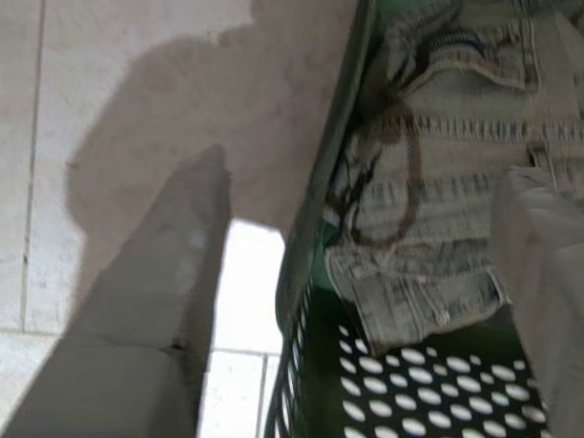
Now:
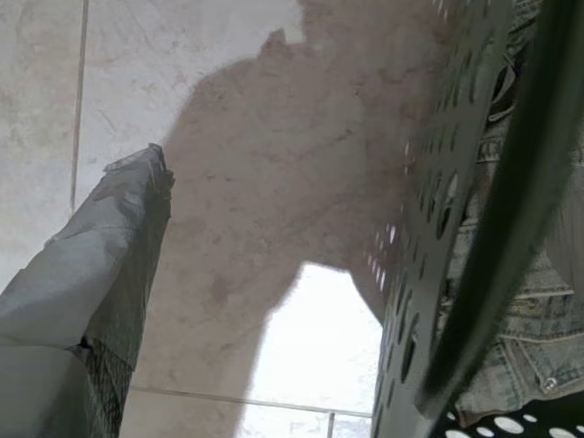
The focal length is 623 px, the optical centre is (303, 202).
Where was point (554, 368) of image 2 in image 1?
[447, 303]
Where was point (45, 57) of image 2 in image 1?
[5, 41]
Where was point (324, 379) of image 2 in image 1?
[259, 327]
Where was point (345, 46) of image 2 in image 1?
[276, 36]
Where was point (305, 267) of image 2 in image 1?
[238, 226]
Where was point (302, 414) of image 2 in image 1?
[239, 357]
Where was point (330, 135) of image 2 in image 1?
[263, 113]
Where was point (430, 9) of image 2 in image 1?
[348, 5]
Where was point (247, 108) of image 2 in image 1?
[190, 89]
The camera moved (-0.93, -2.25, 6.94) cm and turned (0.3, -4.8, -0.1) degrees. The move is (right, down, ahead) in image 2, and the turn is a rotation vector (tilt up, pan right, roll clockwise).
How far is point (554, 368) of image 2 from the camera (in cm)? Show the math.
Same point in image 1: (447, 303)
Lens distortion: small
Without the rotation = (447, 303) rotated by (-0.3, 4.8, 0.1) degrees = (503, 309)
Shift in y = 309 - 368 = -59 px
Pixels from centre = 309 - 202 = 107 px
Depth = (focal length * move down - pixels from centre * move ahead) / shift = (623 * (-2.25) - 107 * 6.94) / (-59) = (-1401.75 - 742.58) / (-59) = -2144.33 / (-59) = 36.3 cm
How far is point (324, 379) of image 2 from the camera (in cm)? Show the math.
Same point in image 1: (259, 327)
Lens distortion: small
Without the rotation = (259, 327) rotated by (-0.3, 4.8, 0.1) degrees = (311, 330)
Shift in y = 330 - 379 = -49 px
Pixels from centre = 330 - 202 = 128 px
Depth = (focal length * move down - pixels from centre * move ahead) / shift = (623 * (-2.25) - 128 * 6.94) / (-49) = (-1401.75 - 888.32) / (-49) = -2290.07 / (-49) = 46.7 cm
